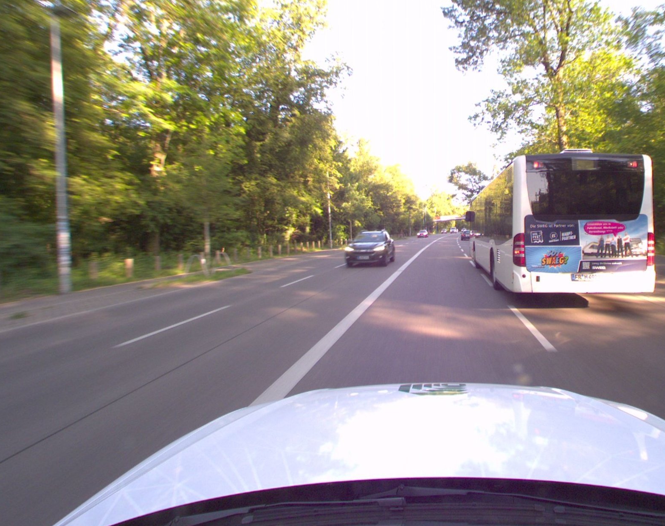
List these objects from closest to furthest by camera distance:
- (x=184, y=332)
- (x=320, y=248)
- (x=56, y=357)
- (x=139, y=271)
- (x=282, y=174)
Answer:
(x=56, y=357), (x=184, y=332), (x=139, y=271), (x=282, y=174), (x=320, y=248)

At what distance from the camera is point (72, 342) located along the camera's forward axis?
7.65 m

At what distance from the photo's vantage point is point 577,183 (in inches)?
230

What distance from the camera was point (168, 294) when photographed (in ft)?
43.6

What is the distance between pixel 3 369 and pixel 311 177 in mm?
28885

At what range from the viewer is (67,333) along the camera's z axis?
8454mm

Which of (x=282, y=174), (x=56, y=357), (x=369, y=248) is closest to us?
(x=56, y=357)

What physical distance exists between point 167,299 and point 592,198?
10.5 meters

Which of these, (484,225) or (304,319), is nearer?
(304,319)

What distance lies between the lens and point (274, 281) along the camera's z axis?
15035 mm

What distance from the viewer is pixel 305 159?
3186 centimetres

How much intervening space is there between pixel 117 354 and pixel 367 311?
397cm

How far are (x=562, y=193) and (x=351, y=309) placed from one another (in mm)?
4665

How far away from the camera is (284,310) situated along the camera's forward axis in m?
8.88

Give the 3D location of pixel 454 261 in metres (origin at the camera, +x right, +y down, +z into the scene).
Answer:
(6.15, -0.04, 19.84)

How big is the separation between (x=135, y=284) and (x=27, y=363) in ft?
39.2

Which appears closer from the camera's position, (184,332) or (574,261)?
(574,261)

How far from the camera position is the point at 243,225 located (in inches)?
1336

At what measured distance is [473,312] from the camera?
7590 mm

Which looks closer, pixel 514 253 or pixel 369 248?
pixel 514 253

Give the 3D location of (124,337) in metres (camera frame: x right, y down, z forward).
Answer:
(-3.21, 1.14, 7.76)

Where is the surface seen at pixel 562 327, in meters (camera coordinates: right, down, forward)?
(3.64, 1.04, 5.98)

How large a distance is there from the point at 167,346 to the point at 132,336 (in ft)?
4.13
